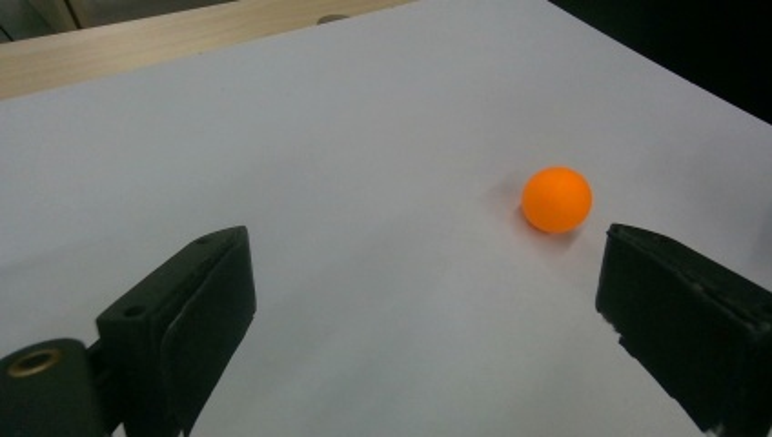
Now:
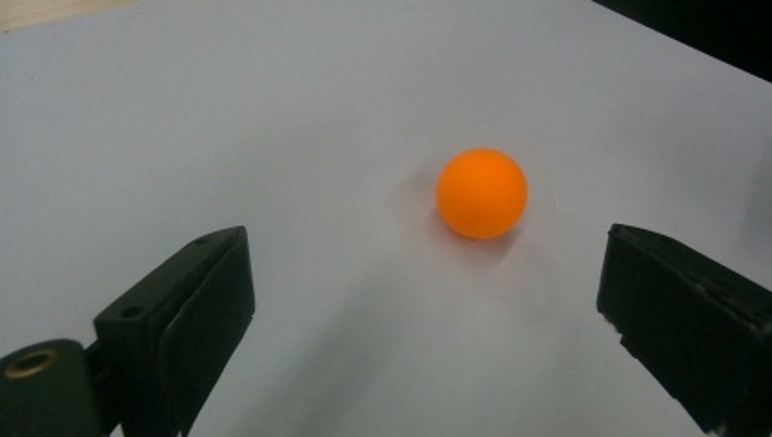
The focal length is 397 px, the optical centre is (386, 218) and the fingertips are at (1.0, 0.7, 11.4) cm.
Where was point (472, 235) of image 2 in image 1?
[547, 230]
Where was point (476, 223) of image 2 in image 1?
[553, 219]
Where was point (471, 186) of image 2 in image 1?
[552, 193]
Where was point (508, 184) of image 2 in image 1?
[578, 194]
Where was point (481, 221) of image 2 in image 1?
[558, 218]
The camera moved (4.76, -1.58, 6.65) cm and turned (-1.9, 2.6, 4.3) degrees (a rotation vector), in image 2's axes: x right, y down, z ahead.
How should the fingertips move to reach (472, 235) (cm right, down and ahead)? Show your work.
Match in image 1: (547, 230)
Lens distortion: small
Corrected for the turn = (547, 230) rotated by (1.9, -2.6, -4.3) degrees = (526, 206)
Shift in x = 526 - 472 = 54 px
Pixels from centre = 526 - 386 = 140 px
Depth = (focal length * move right - pixels from centre * move ahead) / shift = (397 * 4.76 - 140 * 6.65) / 54 = (1889.72 - 931) / 54 = 958.72 / 54 = 17.8 cm
Right of the camera = (x - centre x) * depth / focal length = (472 - 386) * 17.8 / 397 = 3.9 cm
Down from the camera = (y - centre y) * depth / focal length = (235 - 218) * 17.8 / 397 = 0.8 cm
Offset = (right, down, depth) - fingertips = (3.9, 0.8, 17.8) - (1.0, 0.7, 11.4) = (2.9, 0.1, 6.4) cm
Between the fingers? no
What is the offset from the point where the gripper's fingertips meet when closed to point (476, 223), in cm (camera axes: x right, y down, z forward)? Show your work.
Match in image 1: (553, 219)
Lens distortion: small
Corrected for the turn = (553, 219) rotated by (1.9, -2.6, -4.3) degrees = (531, 194)
Shift in x = 531 - 476 = 55 px
Pixels from centre = 531 - 386 = 145 px
Depth = (focal length * move right - pixels from centre * move ahead) / shift = (397 * 4.76 - 145 * 6.65) / 55 = (1889.72 - 964.25) / 55 = 925.47 / 55 = 16.8 cm
Right of the camera = (x - centre x) * depth / focal length = (476 - 386) * 16.8 / 397 = 3.8 cm
Down from the camera = (y - centre y) * depth / focal length = (223 - 218) * 16.8 / 397 = 0.2 cm
Offset = (right, down, depth) - fingertips = (3.8, 0.2, 16.8) - (1.0, 0.7, 11.4) = (2.8, -0.5, 5.4) cm
Between the fingers? no
